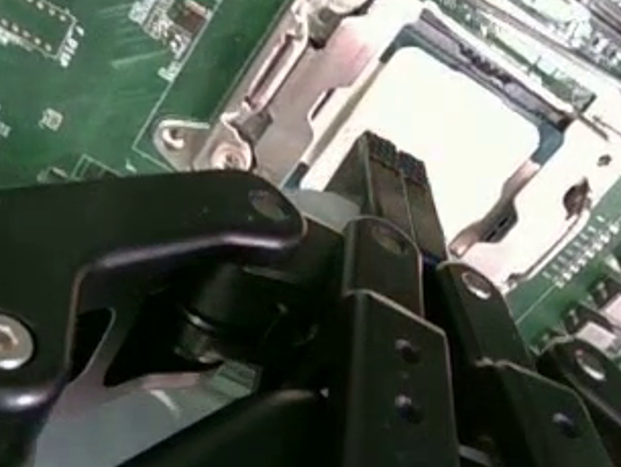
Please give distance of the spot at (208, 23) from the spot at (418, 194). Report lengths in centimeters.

6.0 cm

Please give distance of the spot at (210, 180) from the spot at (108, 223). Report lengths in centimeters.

2.1 cm

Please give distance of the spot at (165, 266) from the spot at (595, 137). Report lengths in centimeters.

10.9 cm

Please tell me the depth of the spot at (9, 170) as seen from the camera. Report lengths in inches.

7.5 in

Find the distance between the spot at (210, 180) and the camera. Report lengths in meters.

0.112 m

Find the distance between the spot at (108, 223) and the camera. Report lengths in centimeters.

9.4 cm

